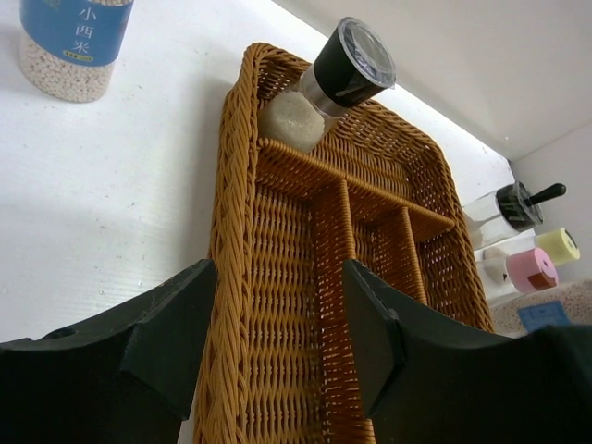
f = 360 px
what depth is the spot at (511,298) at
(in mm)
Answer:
411 millimetres
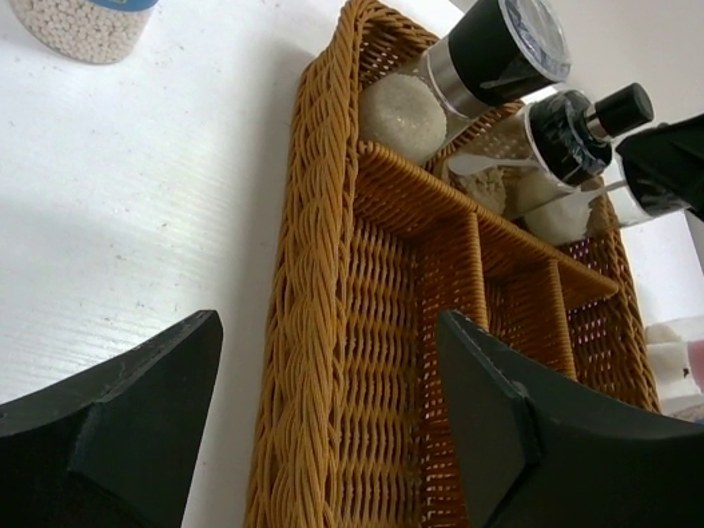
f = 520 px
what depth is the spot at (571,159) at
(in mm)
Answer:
314 millimetres
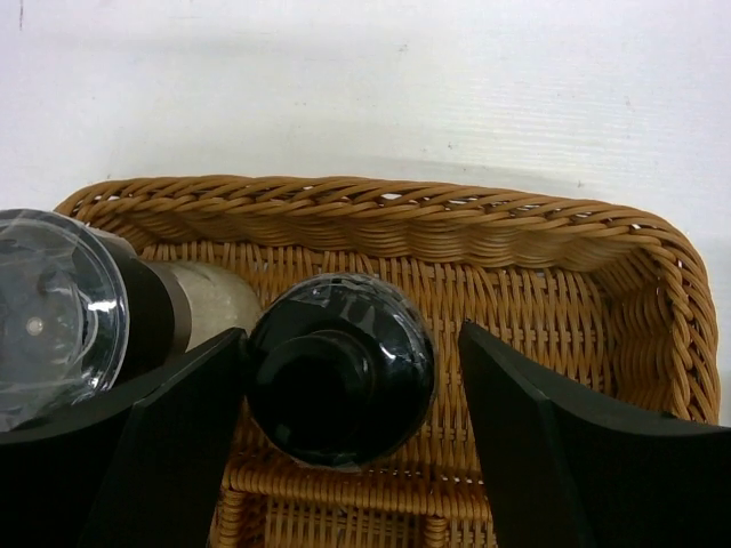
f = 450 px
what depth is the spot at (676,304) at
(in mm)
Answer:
177 millimetres
